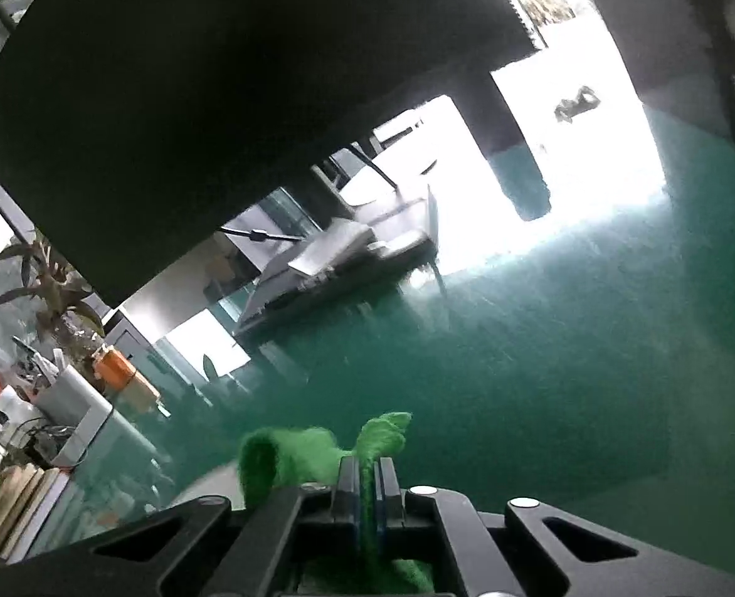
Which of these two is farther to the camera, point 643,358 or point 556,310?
point 556,310

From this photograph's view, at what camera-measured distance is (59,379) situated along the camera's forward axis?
508 millimetres

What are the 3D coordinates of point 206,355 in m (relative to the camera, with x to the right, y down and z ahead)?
(-0.173, 0.058, 0.480)

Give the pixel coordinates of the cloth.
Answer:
(317,454)

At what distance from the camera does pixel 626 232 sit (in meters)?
0.240

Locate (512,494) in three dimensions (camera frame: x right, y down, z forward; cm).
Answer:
(5.4, 7.0, 15.4)

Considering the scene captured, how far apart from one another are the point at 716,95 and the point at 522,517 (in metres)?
0.327

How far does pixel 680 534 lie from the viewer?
0.341 ft

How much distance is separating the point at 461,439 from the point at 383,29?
0.949 feet

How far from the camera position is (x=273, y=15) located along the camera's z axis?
1.011ft

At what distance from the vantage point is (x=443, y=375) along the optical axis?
235 mm

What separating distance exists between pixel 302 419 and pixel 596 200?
241mm

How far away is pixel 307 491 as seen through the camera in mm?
92

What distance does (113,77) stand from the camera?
33.7 cm

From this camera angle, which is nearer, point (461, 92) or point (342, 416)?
point (342, 416)

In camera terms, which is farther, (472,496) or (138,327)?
(138,327)

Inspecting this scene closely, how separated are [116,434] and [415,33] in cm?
50.4

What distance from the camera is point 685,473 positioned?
11.9 cm
